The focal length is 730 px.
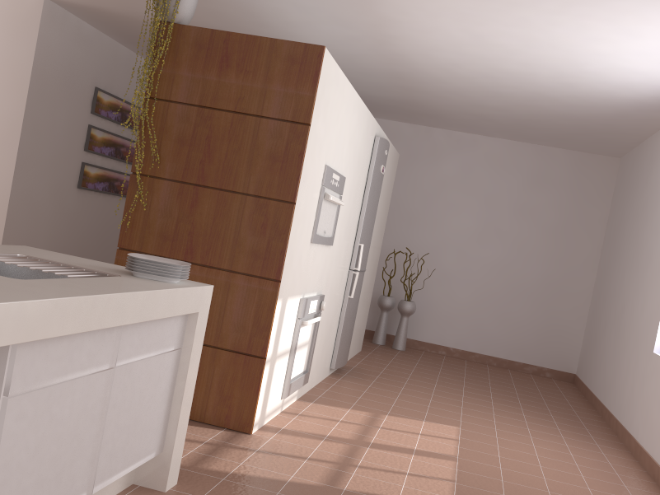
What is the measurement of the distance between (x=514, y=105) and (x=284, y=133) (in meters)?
3.29

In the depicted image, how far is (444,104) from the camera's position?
22.6ft

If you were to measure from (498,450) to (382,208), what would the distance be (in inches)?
119

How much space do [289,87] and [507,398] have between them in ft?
12.0

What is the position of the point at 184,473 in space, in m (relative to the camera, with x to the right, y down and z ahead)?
(-0.60, 0.93, 2.99)

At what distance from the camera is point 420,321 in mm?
8238

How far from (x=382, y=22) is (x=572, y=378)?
4.84 m

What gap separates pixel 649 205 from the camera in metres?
5.99

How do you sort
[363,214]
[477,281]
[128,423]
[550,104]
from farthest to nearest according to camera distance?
[477,281]
[550,104]
[363,214]
[128,423]

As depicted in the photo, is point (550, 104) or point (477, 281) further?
point (477, 281)

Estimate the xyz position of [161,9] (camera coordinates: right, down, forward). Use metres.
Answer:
(-0.86, -1.22, 3.80)

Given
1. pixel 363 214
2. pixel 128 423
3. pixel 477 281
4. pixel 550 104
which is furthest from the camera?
pixel 477 281

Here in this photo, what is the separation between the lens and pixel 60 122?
21.0ft

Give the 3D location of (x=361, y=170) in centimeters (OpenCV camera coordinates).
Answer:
(23, -56, 535)

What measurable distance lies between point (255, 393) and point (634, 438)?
2.84 metres

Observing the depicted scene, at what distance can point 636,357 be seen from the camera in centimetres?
538

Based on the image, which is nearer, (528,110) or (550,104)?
(550,104)

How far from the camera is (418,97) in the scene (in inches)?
269

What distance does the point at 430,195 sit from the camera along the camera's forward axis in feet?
27.1

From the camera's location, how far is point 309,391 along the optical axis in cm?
498

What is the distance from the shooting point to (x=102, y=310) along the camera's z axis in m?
2.03

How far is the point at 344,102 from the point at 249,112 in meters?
0.80
